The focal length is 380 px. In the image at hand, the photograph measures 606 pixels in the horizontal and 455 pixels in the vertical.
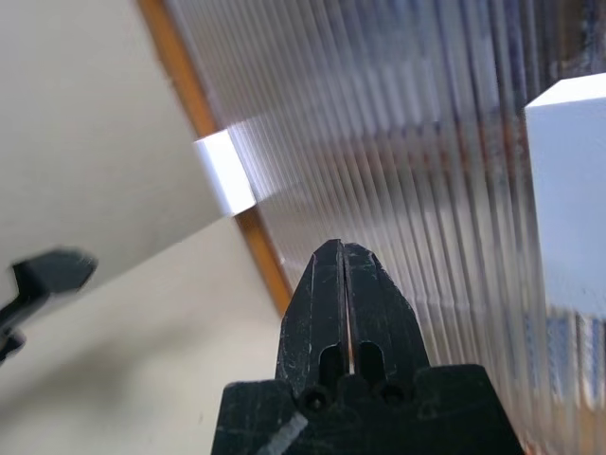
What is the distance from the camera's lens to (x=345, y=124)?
0.17 m

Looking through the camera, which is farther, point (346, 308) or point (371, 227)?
point (371, 227)

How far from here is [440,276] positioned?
0.17 meters

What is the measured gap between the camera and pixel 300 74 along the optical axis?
17.3 centimetres

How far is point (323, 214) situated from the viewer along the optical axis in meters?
0.21

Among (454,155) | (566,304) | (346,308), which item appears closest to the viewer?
(346,308)

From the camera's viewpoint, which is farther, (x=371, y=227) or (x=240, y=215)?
(x=240, y=215)

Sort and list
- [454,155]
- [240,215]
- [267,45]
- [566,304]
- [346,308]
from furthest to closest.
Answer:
[240,215] > [267,45] > [454,155] > [566,304] > [346,308]

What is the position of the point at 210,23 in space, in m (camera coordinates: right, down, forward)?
(-0.049, -0.113, 0.204)

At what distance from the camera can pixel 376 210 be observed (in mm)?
182

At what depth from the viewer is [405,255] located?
0.591ft

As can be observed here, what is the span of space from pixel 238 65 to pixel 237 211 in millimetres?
97

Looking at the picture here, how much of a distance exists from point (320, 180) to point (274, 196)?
5.2 centimetres

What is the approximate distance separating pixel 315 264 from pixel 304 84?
0.11m

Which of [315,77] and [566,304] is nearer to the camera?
[566,304]

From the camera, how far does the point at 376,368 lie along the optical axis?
0.07 m

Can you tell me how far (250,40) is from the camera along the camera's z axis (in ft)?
0.61

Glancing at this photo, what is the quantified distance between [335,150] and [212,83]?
0.10 m

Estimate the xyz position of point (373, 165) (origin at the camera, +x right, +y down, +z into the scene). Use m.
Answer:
(0.034, -0.028, 0.170)

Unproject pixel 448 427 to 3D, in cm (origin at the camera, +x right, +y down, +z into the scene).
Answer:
(2.1, 2.8, 5.2)

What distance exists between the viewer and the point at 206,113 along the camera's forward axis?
0.25 metres

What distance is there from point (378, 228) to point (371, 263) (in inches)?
3.79

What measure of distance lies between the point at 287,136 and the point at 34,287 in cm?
16.6
